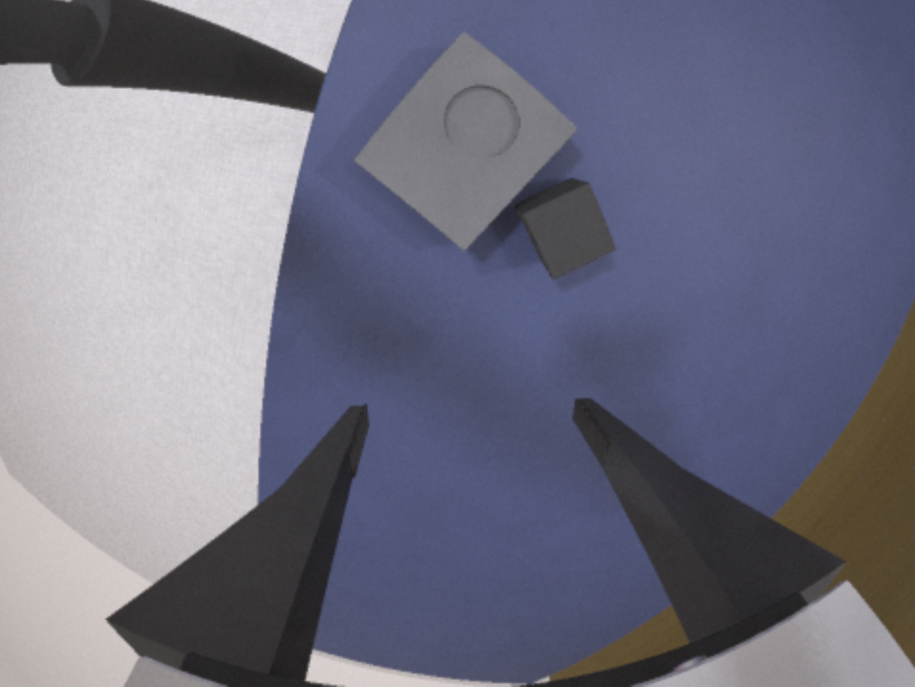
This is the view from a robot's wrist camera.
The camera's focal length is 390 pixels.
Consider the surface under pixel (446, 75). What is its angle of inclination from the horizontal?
~0°
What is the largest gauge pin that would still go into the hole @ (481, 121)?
~4 cm
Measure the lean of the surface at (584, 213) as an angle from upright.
~90°
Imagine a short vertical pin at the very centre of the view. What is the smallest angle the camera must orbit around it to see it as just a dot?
~27°
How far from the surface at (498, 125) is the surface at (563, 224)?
~6 cm
